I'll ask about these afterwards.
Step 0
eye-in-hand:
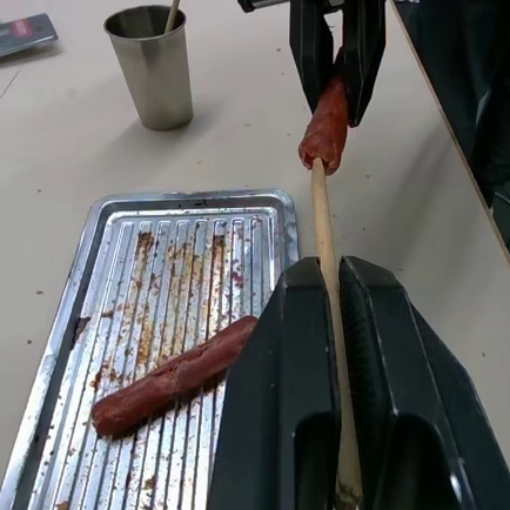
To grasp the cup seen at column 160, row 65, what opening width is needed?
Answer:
0.055 m
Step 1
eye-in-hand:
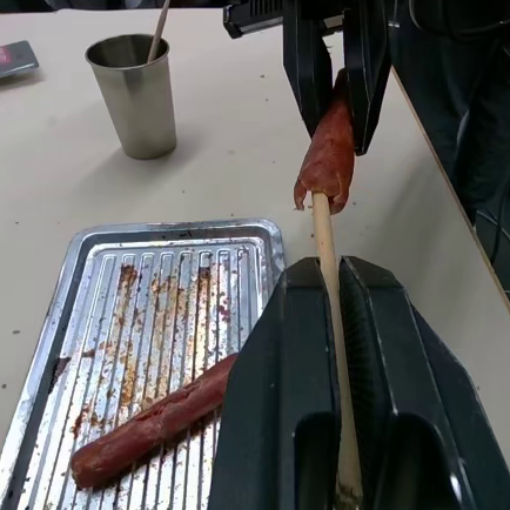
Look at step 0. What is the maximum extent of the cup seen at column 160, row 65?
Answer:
0.102 m or so.
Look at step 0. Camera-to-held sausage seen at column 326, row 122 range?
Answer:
Around 0.169 m.
